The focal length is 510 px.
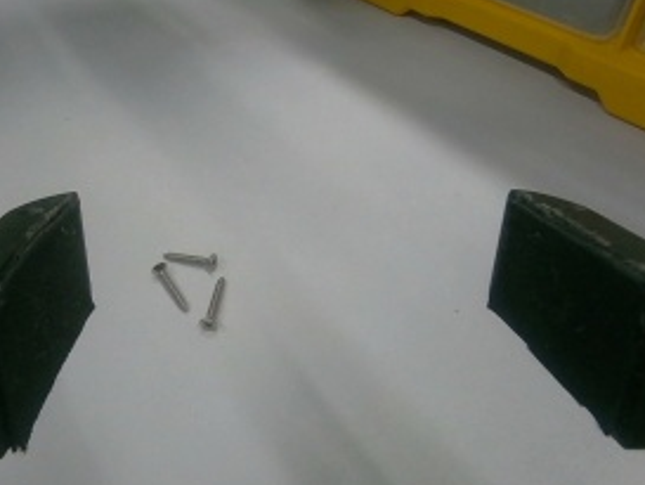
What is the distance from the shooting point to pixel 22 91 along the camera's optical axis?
0.309m

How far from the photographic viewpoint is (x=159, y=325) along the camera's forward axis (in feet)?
0.626

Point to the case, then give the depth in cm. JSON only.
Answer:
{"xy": [584, 22], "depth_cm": 26.2}

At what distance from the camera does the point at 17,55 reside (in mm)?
340

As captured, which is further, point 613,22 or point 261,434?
point 613,22

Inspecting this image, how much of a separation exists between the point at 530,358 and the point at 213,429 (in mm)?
106

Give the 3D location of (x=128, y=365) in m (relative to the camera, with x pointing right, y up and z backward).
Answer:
(-0.071, -0.045, -0.180)

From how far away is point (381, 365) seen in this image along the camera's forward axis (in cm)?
17.8

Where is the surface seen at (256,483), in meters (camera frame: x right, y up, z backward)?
(-0.020, -0.072, -0.153)

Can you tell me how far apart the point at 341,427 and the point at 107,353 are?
89 millimetres

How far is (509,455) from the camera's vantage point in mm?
158

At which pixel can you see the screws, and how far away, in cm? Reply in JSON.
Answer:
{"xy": [173, 287], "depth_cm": 20.1}

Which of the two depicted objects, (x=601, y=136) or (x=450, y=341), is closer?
(x=450, y=341)

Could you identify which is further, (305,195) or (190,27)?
(190,27)

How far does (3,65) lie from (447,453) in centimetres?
36.7

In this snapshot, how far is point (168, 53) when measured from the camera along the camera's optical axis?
328mm

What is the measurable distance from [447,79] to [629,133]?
0.291 ft

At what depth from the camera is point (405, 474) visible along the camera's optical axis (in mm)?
155

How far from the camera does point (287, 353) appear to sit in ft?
0.596
